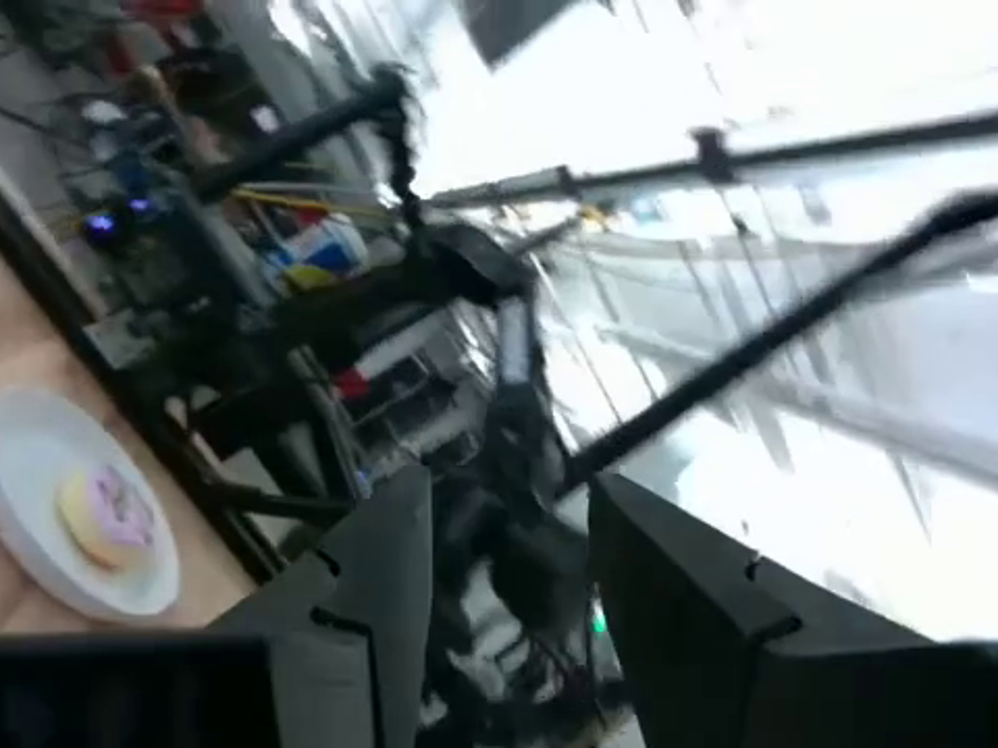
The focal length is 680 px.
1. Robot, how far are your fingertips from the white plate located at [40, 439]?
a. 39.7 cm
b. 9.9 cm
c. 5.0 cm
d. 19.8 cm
a
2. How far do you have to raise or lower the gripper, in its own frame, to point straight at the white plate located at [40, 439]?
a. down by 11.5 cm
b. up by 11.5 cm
a
